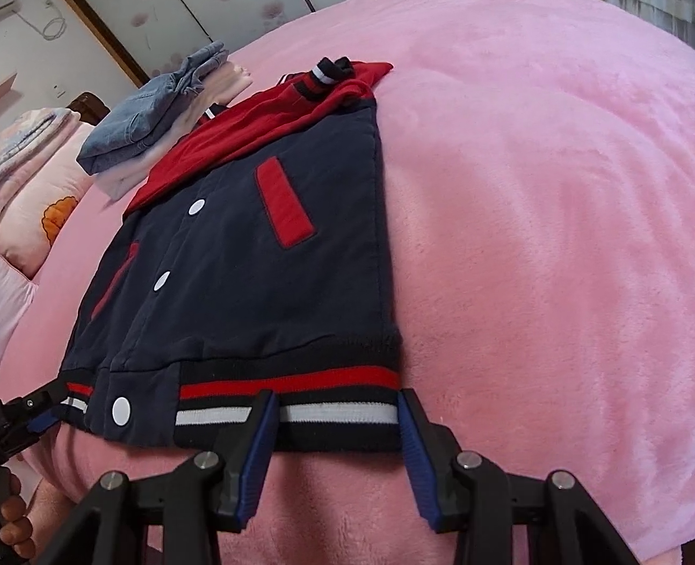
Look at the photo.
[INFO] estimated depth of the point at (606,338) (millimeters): 86
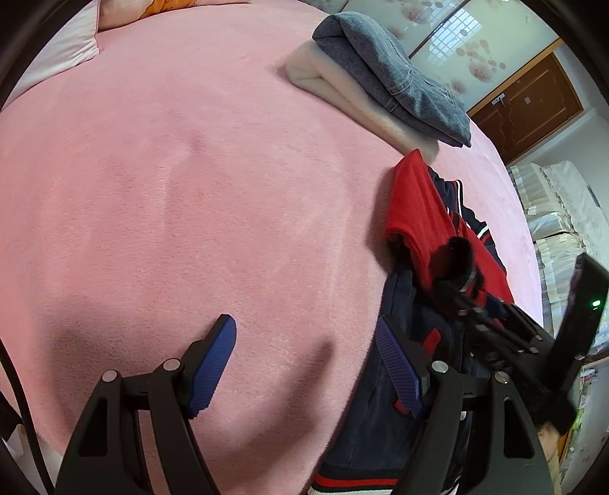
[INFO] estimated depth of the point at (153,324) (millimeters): 106
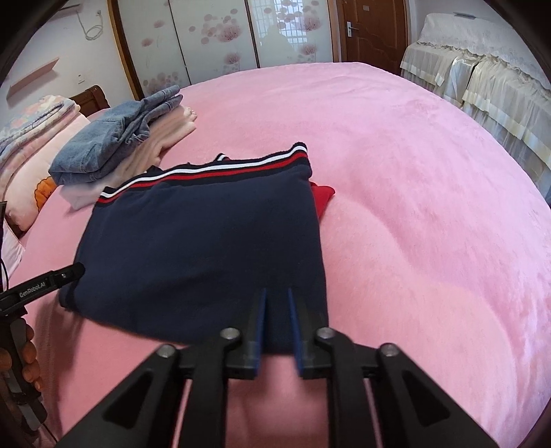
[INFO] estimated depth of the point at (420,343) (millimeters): 101
